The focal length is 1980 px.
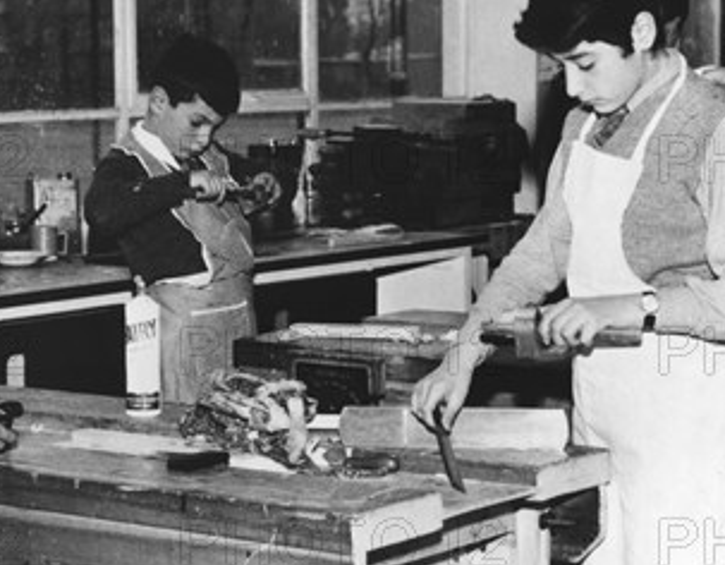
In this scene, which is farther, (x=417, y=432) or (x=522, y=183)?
(x=522, y=183)

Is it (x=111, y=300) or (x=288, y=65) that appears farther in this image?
(x=288, y=65)

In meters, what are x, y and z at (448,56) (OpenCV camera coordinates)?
(0.43, -1.13, 9.88)

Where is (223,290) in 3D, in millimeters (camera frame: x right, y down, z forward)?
(-417, 25, 5970)

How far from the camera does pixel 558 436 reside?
12.8 feet

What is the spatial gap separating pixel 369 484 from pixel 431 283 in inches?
195

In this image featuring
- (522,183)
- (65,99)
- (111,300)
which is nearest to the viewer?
(111,300)

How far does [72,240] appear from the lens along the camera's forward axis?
7588mm

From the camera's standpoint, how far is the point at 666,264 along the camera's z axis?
3994 millimetres

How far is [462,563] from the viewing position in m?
3.91

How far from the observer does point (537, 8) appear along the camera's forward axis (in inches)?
154

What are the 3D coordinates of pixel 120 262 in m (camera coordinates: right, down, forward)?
(-0.86, -0.07, 7.10)

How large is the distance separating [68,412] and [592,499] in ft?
3.81

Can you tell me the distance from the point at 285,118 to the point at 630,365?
5.38m

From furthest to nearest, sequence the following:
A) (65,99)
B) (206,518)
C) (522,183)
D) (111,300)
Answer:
(522,183), (65,99), (111,300), (206,518)

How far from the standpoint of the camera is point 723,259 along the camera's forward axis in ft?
12.6

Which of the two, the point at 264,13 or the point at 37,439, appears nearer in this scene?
the point at 37,439

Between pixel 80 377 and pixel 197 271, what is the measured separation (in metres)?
0.94

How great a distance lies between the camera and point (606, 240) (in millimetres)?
4072

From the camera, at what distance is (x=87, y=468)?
12.5 feet

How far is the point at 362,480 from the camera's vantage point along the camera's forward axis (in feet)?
12.1

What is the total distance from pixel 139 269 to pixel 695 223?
2.39m

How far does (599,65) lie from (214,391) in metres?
1.01
